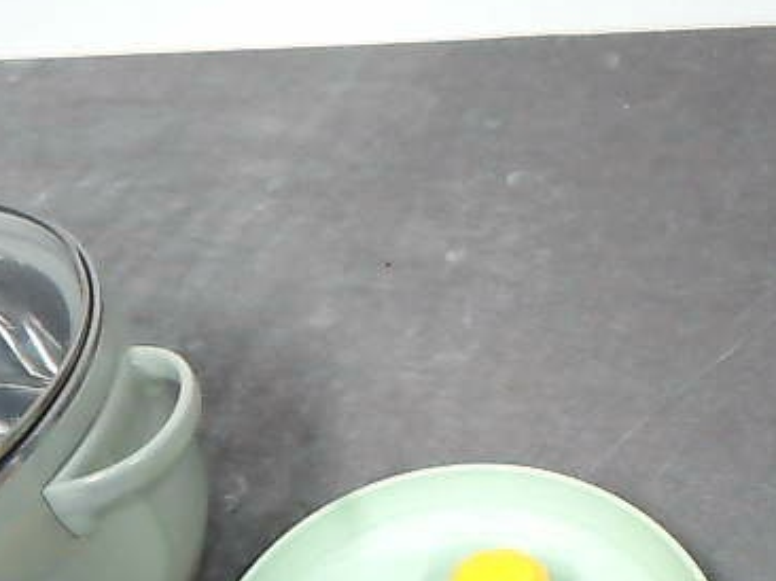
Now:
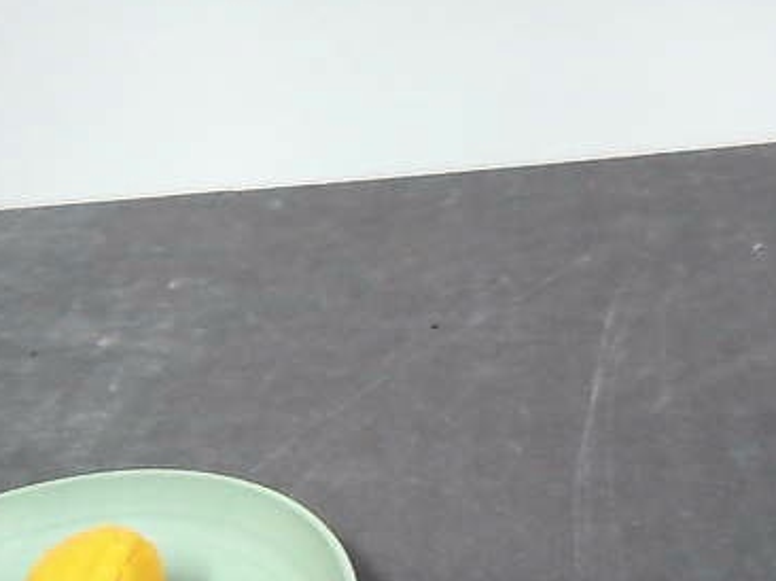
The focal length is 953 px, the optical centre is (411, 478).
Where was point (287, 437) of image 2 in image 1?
[640, 413]
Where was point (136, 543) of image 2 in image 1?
[534, 574]
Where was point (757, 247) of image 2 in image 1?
out of view
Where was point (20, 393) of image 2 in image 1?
[382, 316]
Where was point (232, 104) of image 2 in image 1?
out of view
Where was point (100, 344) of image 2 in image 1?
[449, 259]
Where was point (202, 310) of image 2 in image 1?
[544, 221]
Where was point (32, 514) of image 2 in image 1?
[426, 495]
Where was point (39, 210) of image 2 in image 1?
[365, 51]
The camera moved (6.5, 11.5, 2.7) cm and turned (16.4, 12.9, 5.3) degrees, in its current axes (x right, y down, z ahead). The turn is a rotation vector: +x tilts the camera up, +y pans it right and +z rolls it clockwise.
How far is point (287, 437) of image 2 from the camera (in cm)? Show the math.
In image 1: (640, 413)
Lens distortion: small
Corrected for the turn = (640, 413) rotated by (-16.4, -12.9, -5.3) degrees = (428, 677)
Disparity in y = 677 - 437 = 240 px
Pixels from centre = 677 - 478 = 199 px
Depth = (focal length * move down - pixels from centre * move ahead) / disparity = (953 * 11.5 - 199 * 2.7) / 240 = (10959.5 - 537.3) / 240 = 10422.2 / 240 = 43.4 cm
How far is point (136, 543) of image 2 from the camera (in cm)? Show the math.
In image 1: (534, 574)
Lens distortion: small
Corrected for the turn = (534, 574) rotated by (-16.4, -12.9, -5.3) degrees = (341, 863)
Disparity in y = 863 - 543 = 320 px
Pixels from centre = 863 - 478 = 385 px
Depth = (focal length * move down - pixels from centre * move ahead) / disparity = (953 * 11.5 - 385 * 2.7) / 320 = (10959.5 - 1039.5) / 320 = 9920 / 320 = 31.0 cm
